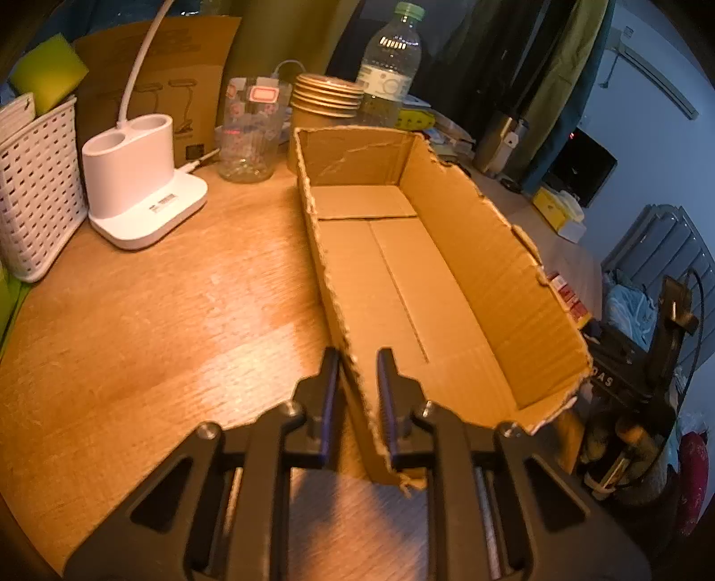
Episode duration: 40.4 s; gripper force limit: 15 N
**Question:** How much distance lies between the corrugated cardboard box at column 501, row 276 and the point at column 370, row 375, point to point? Answer in cm. Tell me briefly.
**Answer:** approx 11.5 cm

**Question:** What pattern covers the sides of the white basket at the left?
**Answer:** The basket has a woven-looking lattice pattern with rows of small holes.

**Question:** What's the camera depth reading for the point at column 471, row 200? Answer in cm. Tell me briefly.
**Answer:** 20.0 cm or so.

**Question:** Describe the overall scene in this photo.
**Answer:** A gripper reaches over a wooden table toward the edge of an open, empty cardboard box. Around it are a white lamp-like stand, a perforated basket, a clear cup, stacked paper cups and a plastic bottle. Curtains, a dark screen and other household clutter fill the background.

**Question:** How far off is the point at column 350, row 288 from the point at column 542, row 373? Answer in cm. Tell me briefly.
**Answer:** I'd say 14.7 cm.

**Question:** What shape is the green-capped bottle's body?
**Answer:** Roughly cylindrical

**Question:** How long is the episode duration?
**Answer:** 40.4 s

**Question:** Roughly how far is the point at column 439, row 457 from the point at column 234, row 91 in the actual scene? Answer in cm. Tell me briefly.
**Answer:** That's roughly 28.4 cm.

